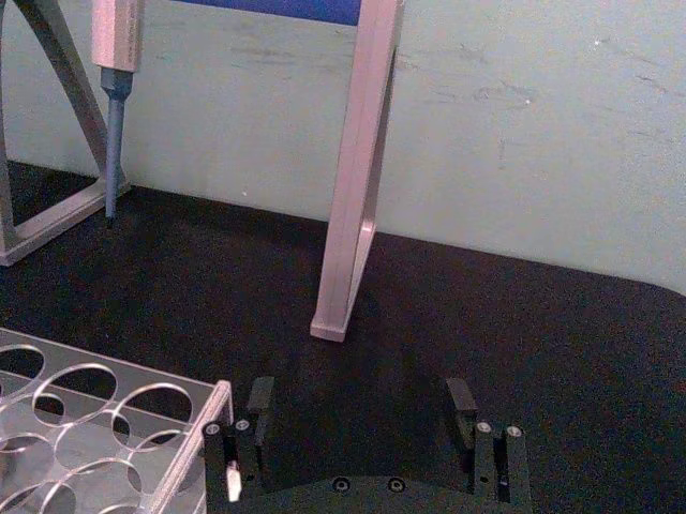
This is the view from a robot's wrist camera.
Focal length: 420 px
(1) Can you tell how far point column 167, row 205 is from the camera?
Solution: 46.3 cm
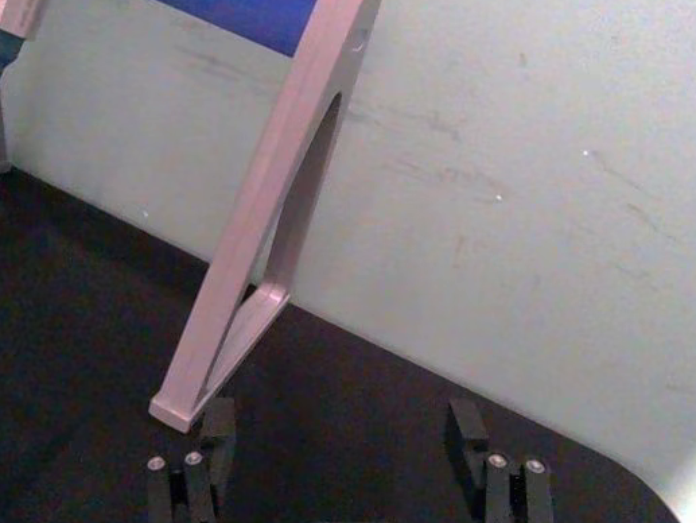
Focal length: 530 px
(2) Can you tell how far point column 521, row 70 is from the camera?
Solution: 36.1 cm
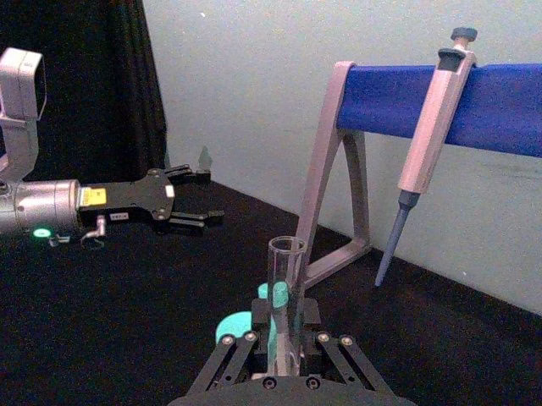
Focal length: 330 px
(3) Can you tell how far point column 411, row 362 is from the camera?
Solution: 32.4 cm
